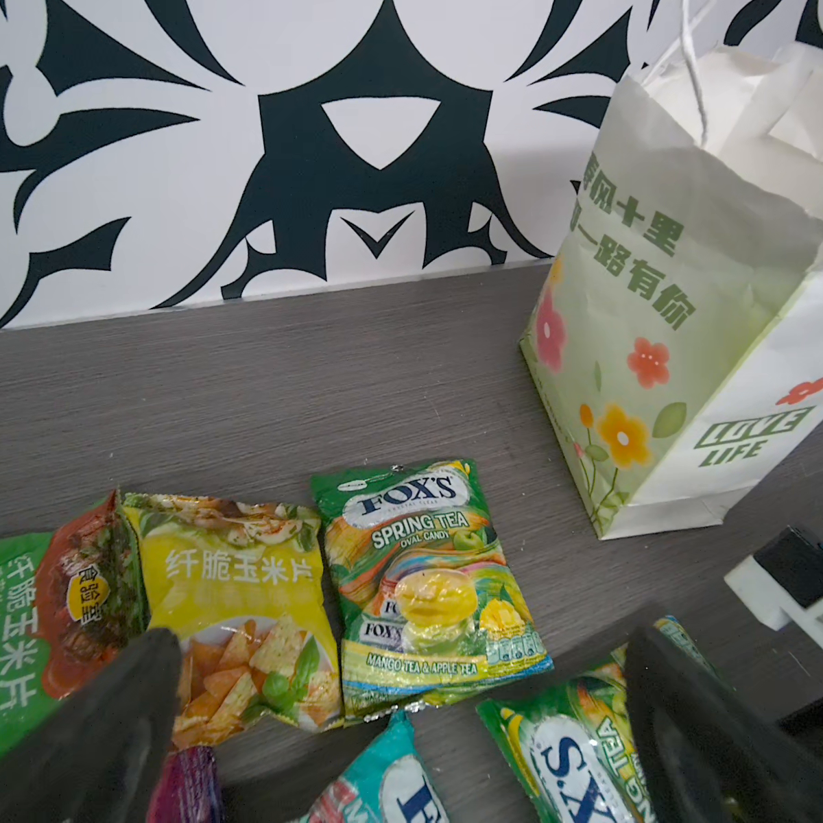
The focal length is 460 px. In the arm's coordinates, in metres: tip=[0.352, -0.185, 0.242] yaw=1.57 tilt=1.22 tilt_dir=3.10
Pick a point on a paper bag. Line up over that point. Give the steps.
Paper bag: at (757, 255)
Going straight down, the gripper lands at: (358, 775)
Error right in the picture ≈ 0.160 m
Error up in the picture ≈ 0.149 m
Picture right, in the arm's axes = (cos(yaw), sin(yaw)) = (cos(1.57), sin(1.57)) = (0.001, 1.000)
Picture up, in the arm's axes = (-sin(yaw), cos(yaw)) = (-1.000, 0.001)
Move = error right × picture right + error up × picture up = 0.160 × (0.001, 1.000) + 0.149 × (-1.000, 0.001) = (-0.149, 0.160) m
Goal = tip + move = (0.352, -0.185) + (-0.149, 0.160) = (0.203, -0.025) m
Length of the move = √((-0.149)² + 0.160²) = 0.219 m
Lined up to begin with (within 0.02 m)? 0.219 ≥ 0.02, so no
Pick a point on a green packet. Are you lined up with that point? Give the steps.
Green packet: at (560, 732)
Going straight down, the gripper lands at: (358, 775)
Error right in the picture ≈ 0.106 m
Error up in the picture ≈ 0.015 m
Picture right, in the arm's axes = (cos(yaw), sin(yaw)) = (cos(1.57), sin(1.57)) = (0.001, 1.000)
Picture up, in the arm's axes = (-sin(yaw), cos(yaw)) = (-1.000, 0.001)
Move = error right × picture right + error up × picture up = 0.106 × (0.001, 1.000) + 0.015 × (-1.000, 0.001) = (-0.015, 0.106) m
Goal = tip + move = (0.352, -0.185) + (-0.015, 0.106) = (0.337, -0.079) m
Length of the move = √((-0.015)² + 0.106²) = 0.107 m
Lined up (within 0.02 m)? 0.107 ≥ 0.02, so no
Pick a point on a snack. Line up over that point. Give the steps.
Snack: at (442, 636)
Going straight down, the gripper lands at: (358, 775)
Error right in the picture ≈ 0.049 m
Error up in the picture ≈ 0.063 m
Picture right, in the arm's axes = (cos(yaw), sin(yaw)) = (cos(1.57), sin(1.57)) = (0.001, 1.000)
Picture up, in the arm's axes = (-sin(yaw), cos(yaw)) = (-1.000, 0.001)
Move = error right × picture right + error up × picture up = 0.049 × (0.001, 1.000) + 0.063 × (-1.000, 0.001) = (-0.063, 0.049) m
Goal = tip + move = (0.352, -0.185) + (-0.063, 0.049) = (0.289, -0.136) m
Length of the move = √((-0.063)² + 0.049²) = 0.080 m
Lined up to begin with (within 0.02 m)? 0.080 ≥ 0.02, so no
